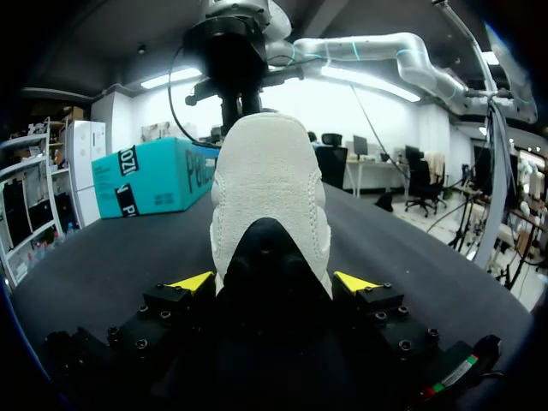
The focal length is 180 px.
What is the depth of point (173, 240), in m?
0.22
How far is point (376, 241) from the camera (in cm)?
19.7
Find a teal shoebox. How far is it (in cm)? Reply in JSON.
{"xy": [160, 175], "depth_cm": 31.7}
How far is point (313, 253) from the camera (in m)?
0.08
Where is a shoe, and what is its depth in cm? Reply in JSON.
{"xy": [267, 173], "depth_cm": 7.4}
